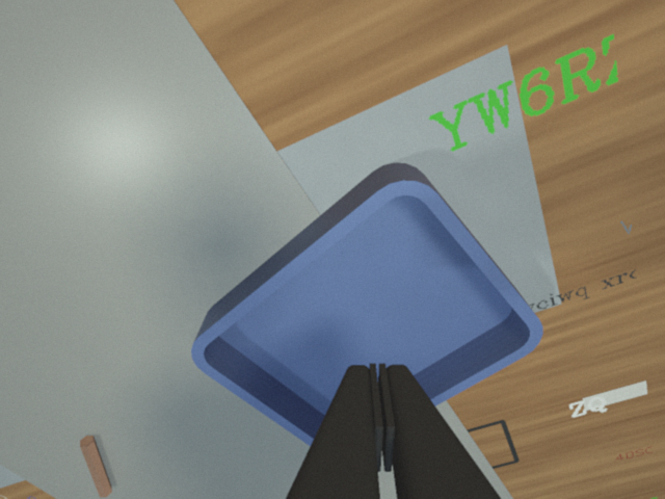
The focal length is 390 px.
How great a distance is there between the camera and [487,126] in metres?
0.15

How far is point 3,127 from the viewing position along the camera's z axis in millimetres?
145

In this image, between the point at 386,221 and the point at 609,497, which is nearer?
the point at 386,221

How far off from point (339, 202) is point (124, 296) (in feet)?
0.36

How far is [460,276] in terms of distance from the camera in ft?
0.57

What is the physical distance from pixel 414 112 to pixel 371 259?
6.2cm

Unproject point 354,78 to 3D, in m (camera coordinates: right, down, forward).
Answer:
(0.008, -0.060, 0.138)

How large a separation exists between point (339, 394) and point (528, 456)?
20.1 centimetres

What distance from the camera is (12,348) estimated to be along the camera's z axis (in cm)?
19.7

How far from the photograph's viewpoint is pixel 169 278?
0.18 metres

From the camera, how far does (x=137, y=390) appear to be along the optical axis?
0.21 m

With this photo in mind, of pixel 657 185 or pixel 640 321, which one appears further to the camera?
pixel 640 321

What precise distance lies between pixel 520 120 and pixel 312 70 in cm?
7.9

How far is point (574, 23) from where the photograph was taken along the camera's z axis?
0.429ft

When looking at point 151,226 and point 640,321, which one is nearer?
point 151,226

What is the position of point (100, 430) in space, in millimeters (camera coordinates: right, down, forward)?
(-134, 105, 226)

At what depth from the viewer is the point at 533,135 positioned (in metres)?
0.15
